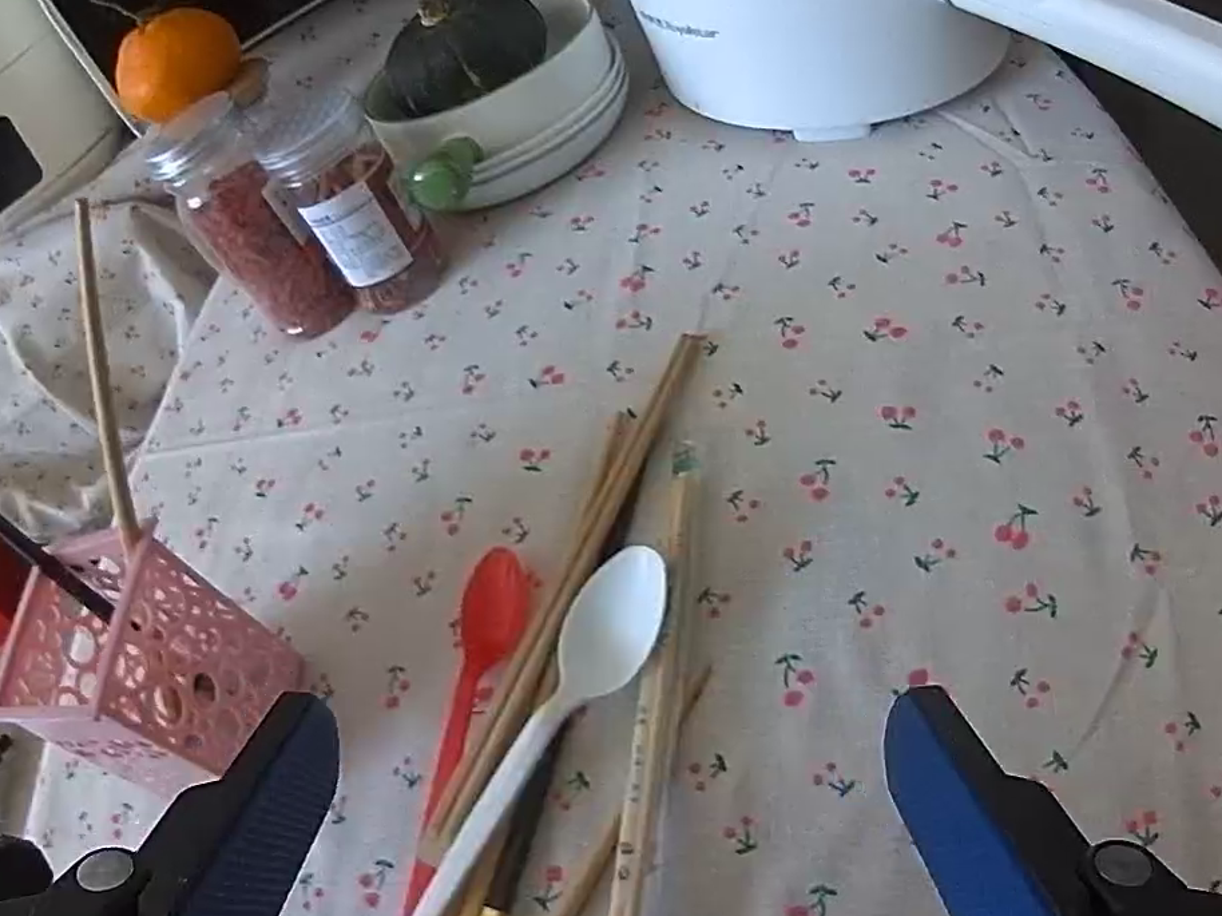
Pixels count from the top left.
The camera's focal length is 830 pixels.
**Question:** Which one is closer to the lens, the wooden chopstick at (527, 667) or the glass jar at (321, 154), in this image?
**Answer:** That would be the wooden chopstick.

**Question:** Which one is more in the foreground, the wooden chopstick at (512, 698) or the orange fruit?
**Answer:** That would be the wooden chopstick.

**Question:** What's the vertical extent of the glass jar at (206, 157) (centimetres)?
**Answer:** It stands 14.7 cm high.

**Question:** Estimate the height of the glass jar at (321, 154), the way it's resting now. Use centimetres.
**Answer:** It stands 12.0 cm high.

